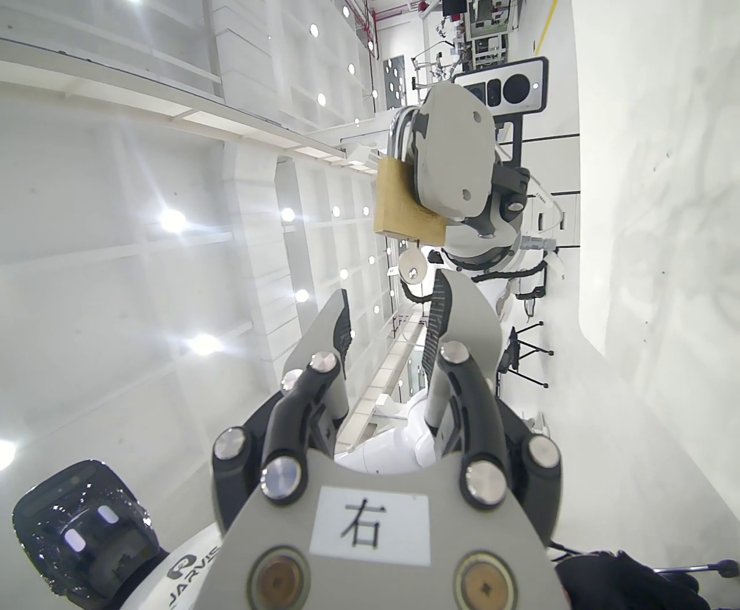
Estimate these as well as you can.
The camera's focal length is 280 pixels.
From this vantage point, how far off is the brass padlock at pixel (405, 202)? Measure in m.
0.149 m
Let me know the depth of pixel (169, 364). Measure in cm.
307.9 cm
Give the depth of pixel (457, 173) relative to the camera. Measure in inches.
5.5 in
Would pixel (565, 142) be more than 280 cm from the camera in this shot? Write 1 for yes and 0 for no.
0
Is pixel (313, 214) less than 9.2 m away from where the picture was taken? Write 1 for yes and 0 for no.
1
